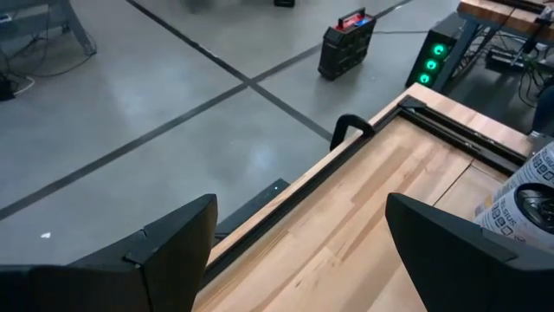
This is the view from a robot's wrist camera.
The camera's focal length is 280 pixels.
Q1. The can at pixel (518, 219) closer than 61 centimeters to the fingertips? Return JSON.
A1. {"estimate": true}

